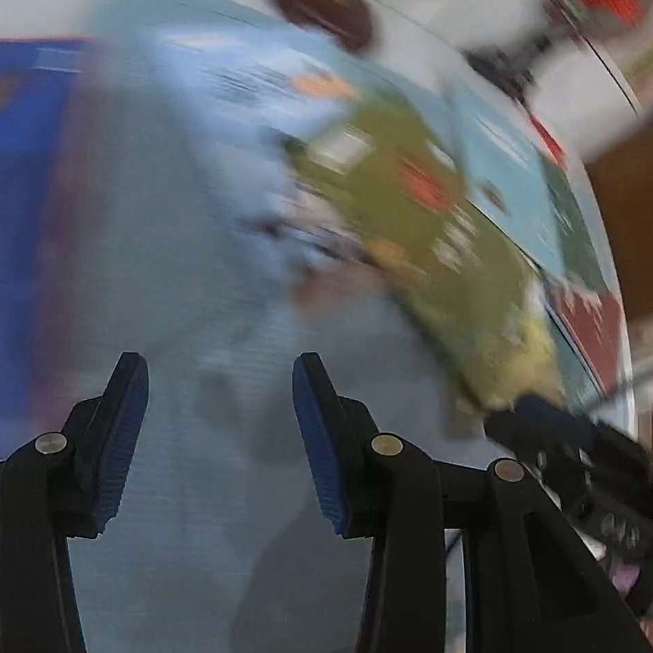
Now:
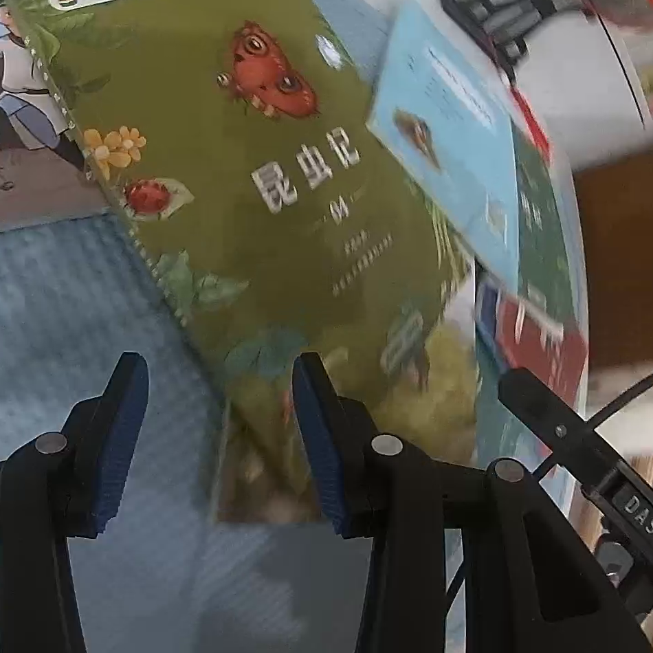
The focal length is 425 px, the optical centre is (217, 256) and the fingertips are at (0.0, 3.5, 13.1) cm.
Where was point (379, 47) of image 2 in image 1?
[451, 132]
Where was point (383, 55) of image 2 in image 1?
[458, 139]
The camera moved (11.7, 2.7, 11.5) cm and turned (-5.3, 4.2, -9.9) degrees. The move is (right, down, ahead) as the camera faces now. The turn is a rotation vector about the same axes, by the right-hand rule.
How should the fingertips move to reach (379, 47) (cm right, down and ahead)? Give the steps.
Same point in image 1: (451, 132)
Lens distortion: too large to triangulate
Depth by eye ≈ 24.7 cm
Right of the camera ≈ 10.9 cm
Down from the camera ≈ -14.1 cm
Offset = (right, down, depth) − fingertips = (10.9, -14.1, 24.7) − (0.0, 3.5, 13.1) = (10.9, -17.6, 11.6) cm
Between the fingers? no
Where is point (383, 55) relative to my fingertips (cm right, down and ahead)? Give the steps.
Same point in image 1: (458, 139)
Lens distortion: too large to triangulate
Depth by eye ≈ 24.2 cm
Right of the camera ≈ 10.9 cm
Down from the camera ≈ -13.3 cm
Offset = (right, down, depth) − fingertips = (10.9, -13.3, 24.2) − (0.0, 3.5, 13.1) = (10.9, -16.8, 11.1) cm
Between the fingers? no
